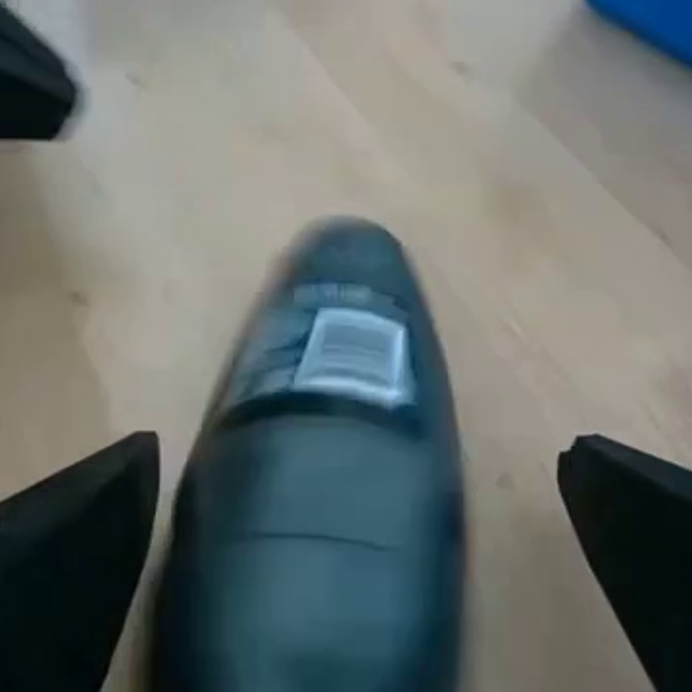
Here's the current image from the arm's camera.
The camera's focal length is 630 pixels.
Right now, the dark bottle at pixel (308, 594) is 0.03 metres from the gripper tips.
